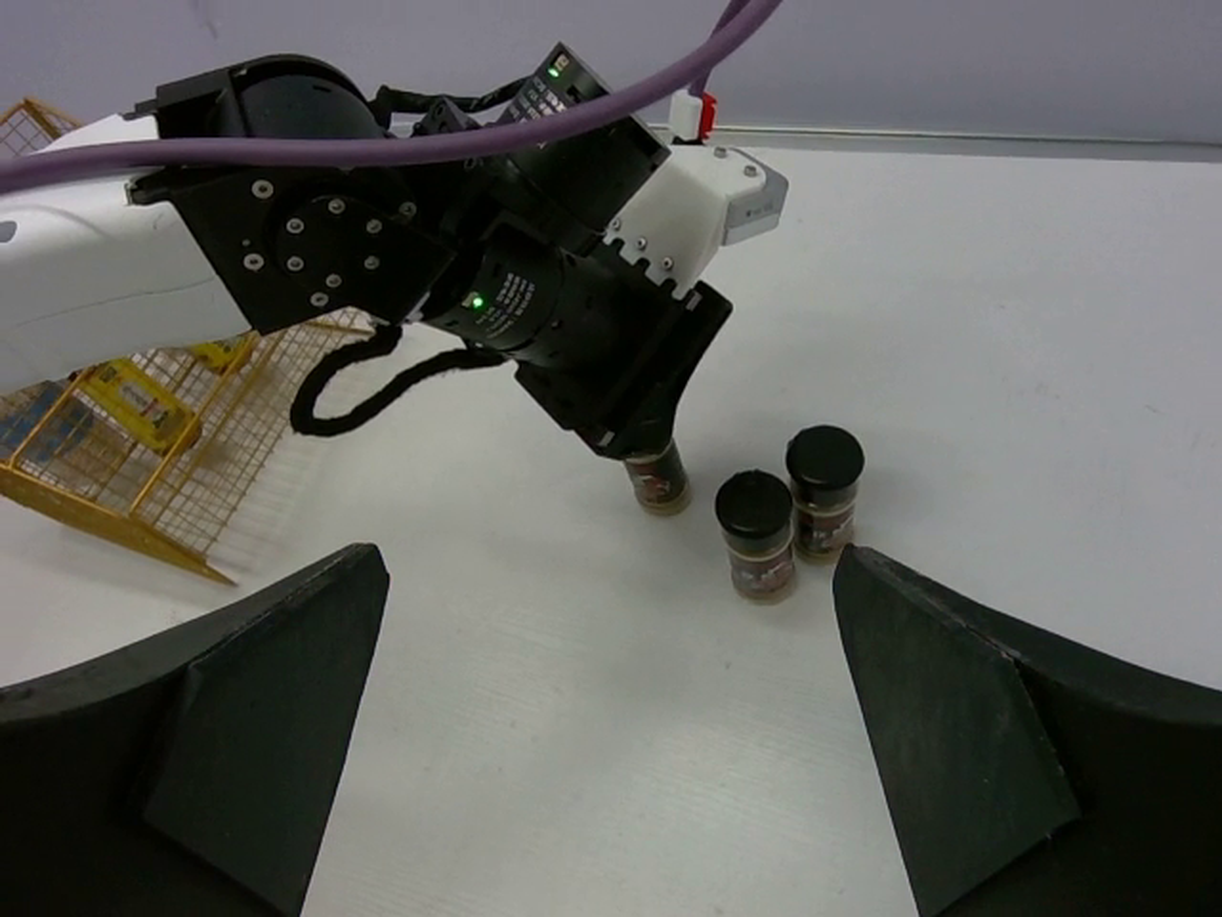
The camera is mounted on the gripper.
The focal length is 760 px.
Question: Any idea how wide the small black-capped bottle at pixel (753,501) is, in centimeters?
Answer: 3.5 cm.

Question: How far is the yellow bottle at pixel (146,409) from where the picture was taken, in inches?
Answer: 22.7 in.

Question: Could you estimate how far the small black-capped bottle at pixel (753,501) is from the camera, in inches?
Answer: 15.6 in.

